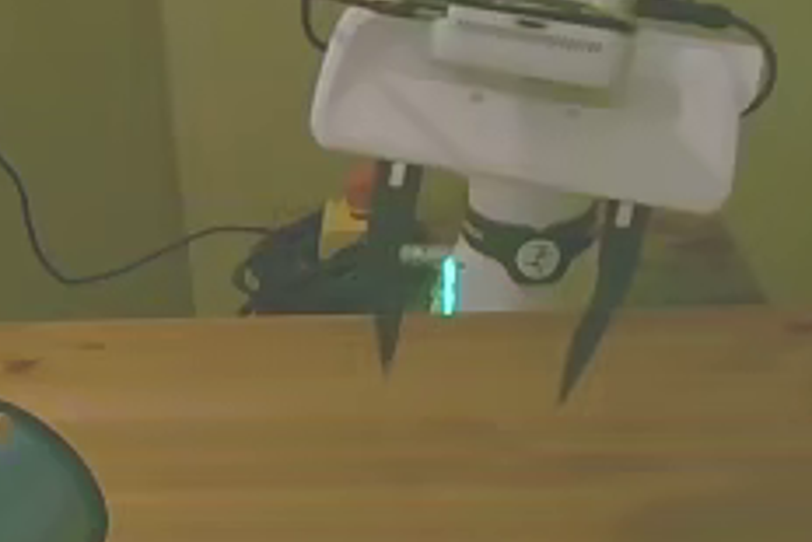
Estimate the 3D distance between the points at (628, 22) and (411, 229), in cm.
13.6
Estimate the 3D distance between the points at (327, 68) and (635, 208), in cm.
15.9
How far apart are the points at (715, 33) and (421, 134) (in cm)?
14.2
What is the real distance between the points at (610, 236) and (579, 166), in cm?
3.6
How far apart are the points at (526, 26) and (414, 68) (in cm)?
5.7
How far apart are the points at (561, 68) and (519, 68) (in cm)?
1.9
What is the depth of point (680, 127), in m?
0.631
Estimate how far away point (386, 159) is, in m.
0.666
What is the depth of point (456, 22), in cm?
64.0
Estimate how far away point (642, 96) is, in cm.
63.5
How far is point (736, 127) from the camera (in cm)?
62.6
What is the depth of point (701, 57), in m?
0.626
